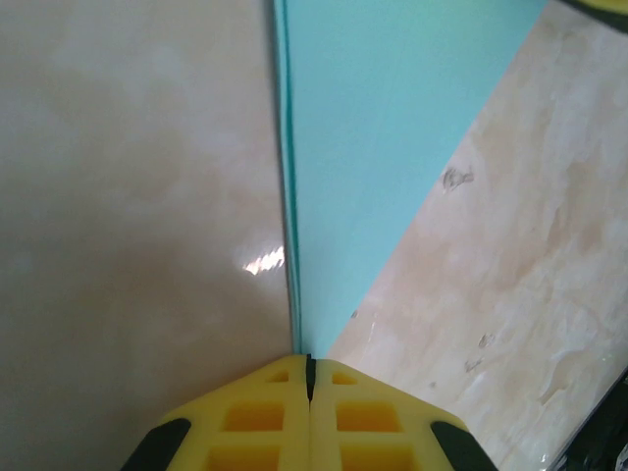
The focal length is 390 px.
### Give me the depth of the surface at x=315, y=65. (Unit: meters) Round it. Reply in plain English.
The surface at x=315, y=65 appears at a camera distance of 0.08 meters.

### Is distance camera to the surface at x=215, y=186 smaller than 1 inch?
No.

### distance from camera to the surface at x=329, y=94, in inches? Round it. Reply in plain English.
Measured from the camera, the surface at x=329, y=94 is 3 inches away.

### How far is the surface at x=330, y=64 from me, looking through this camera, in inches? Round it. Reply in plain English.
In this image, the depth of the surface at x=330, y=64 is roughly 3 inches.

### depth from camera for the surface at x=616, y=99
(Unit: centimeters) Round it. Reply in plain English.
In this image, the depth of the surface at x=616, y=99 is roughly 16 centimeters.

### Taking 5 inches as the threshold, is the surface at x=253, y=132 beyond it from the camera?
No.

